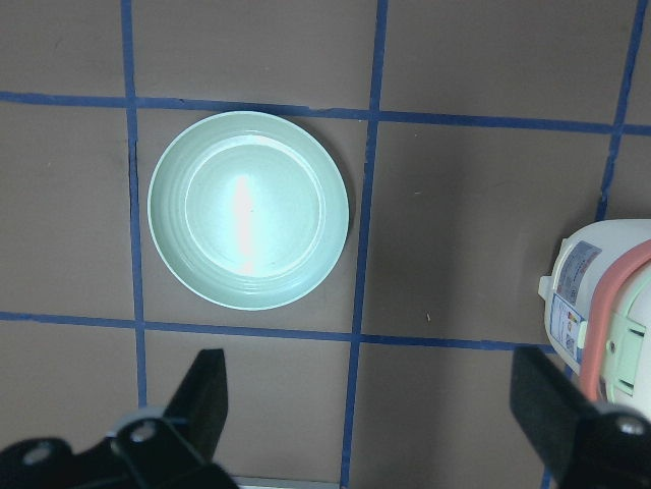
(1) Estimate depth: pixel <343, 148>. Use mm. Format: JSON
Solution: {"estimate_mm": 478}
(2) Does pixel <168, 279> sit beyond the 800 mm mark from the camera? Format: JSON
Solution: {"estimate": false}
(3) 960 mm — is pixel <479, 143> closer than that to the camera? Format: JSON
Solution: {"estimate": true}
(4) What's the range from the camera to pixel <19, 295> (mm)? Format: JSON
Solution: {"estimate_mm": 513}
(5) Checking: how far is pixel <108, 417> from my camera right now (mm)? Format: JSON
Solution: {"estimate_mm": 535}
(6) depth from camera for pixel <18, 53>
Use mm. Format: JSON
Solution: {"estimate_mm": 468}
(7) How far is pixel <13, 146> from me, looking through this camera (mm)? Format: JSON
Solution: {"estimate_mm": 485}
